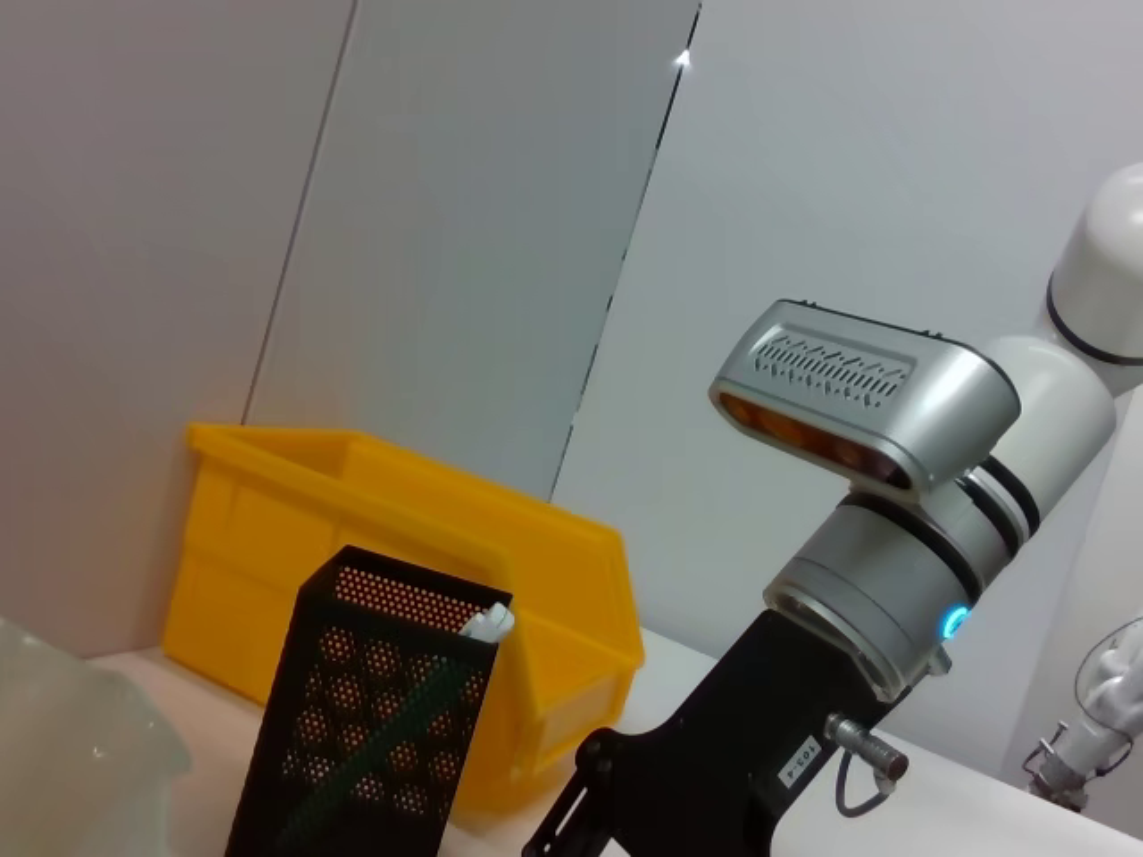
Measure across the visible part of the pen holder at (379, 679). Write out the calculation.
Real size ≈ 7.0 cm
Edge pixels: (269, 695), (467, 751)
Size in pixels = √((467 − 269)² + (751 − 695)²) = 206 px
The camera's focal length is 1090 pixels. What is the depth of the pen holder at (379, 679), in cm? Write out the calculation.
Distance = focal length × real size / size in pixels = 1090 × 7.0 / 206 = 37.0 cm
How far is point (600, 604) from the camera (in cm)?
58.6
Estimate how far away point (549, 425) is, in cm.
89.7
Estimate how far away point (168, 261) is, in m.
0.494
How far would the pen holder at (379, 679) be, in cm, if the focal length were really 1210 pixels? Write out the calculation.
Distance = focal length × real size / size in pixels = 1210 × 7.0 / 206 = 41.1 cm
